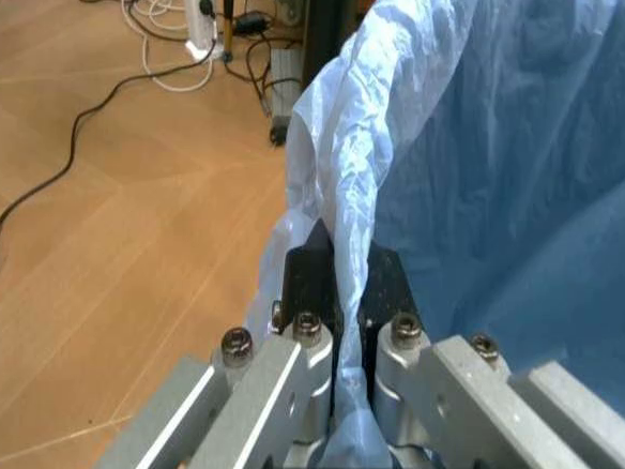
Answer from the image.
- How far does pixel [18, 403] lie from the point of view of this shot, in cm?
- approximately 50.1 cm
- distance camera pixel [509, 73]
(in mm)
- approximately 155 mm
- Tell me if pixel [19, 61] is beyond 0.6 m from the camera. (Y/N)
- Y
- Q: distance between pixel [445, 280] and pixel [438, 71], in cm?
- approximately 10.5 cm
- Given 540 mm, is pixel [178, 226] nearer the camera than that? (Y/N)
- N
